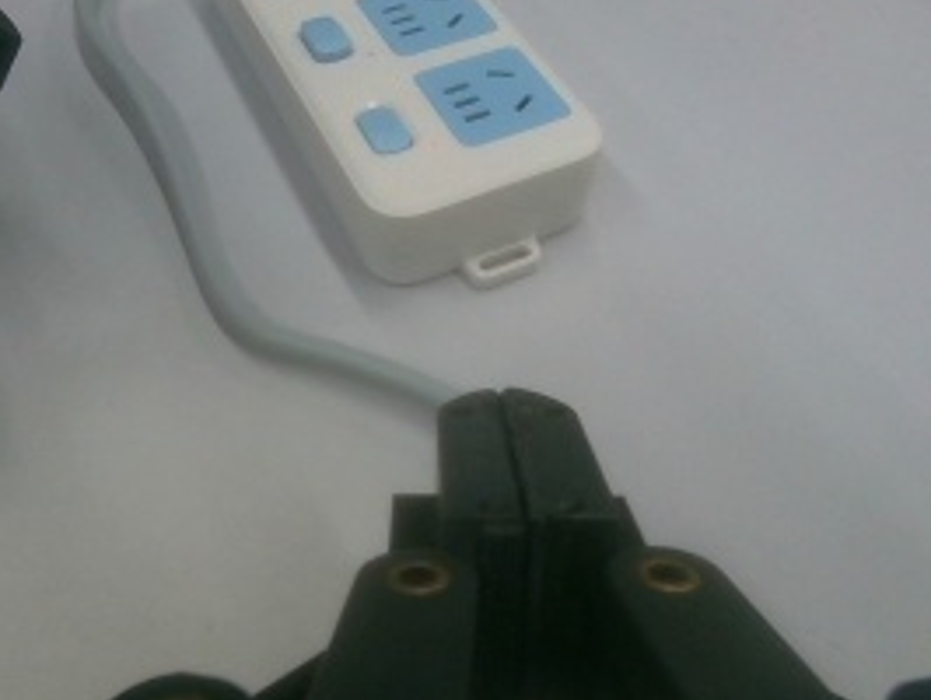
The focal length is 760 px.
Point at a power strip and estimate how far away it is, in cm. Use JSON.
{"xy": [442, 131], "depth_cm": 20.6}
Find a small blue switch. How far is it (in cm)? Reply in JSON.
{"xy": [323, 36], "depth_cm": 22.2}
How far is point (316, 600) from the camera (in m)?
0.171
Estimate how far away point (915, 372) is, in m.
0.206
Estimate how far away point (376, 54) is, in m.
0.222
